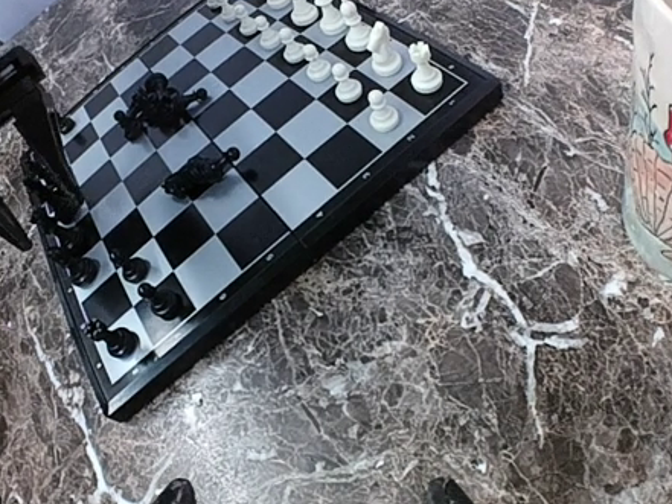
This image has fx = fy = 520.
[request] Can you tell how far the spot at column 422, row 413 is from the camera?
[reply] 8.7in
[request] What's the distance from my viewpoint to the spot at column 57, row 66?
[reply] 19.6in
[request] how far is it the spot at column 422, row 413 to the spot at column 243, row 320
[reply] 4.1in
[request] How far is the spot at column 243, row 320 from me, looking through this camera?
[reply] 10.5in
